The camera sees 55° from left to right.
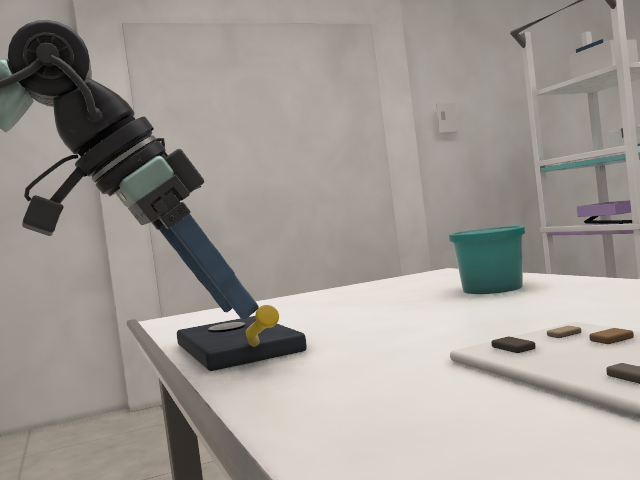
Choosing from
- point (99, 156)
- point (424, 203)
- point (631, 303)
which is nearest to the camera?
point (99, 156)

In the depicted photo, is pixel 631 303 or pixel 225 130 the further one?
pixel 225 130

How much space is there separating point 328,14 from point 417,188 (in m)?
1.11

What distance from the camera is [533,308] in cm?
64.4

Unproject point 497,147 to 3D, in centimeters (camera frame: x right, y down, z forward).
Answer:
(114.6, -59.7, 395.5)

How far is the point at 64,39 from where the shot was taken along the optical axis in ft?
1.53

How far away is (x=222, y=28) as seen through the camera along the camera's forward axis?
3.19 meters

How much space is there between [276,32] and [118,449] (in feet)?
7.24

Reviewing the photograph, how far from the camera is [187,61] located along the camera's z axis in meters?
3.12

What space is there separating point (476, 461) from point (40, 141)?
3.07 m

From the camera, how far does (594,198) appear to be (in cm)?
426.0

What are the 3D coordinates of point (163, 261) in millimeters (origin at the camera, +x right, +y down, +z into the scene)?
(-783, 108, 3064)

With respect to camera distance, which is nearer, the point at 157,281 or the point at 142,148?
the point at 142,148

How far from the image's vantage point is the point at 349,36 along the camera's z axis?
3.46m

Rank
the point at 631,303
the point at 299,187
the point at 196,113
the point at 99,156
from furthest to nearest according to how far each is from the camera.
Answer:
the point at 299,187
the point at 196,113
the point at 631,303
the point at 99,156

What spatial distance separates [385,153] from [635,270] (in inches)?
86.45

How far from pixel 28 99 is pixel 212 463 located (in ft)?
6.47

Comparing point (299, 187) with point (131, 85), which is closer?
point (131, 85)

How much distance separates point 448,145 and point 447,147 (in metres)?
0.01

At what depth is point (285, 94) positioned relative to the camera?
10.869 ft

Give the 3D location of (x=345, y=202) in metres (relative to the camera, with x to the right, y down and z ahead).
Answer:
(0.143, -0.211, 3.440)

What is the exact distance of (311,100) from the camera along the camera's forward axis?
11.053ft

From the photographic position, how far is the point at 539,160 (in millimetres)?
3363
